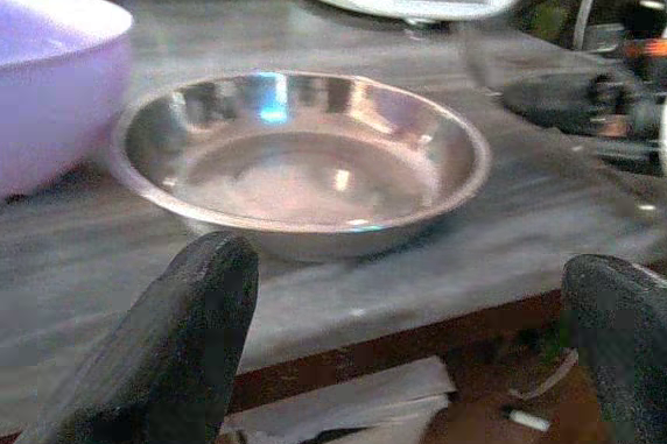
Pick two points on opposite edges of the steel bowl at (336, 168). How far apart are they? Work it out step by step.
Actual size ≈ 15.0 cm
Opposite edges: (108, 149), (485, 181)
Size in pixels = √((485 − 108)² + (181 − 149)²) = 378 px
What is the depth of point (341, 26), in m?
0.468
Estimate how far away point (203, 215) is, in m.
0.152
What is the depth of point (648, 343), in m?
0.072
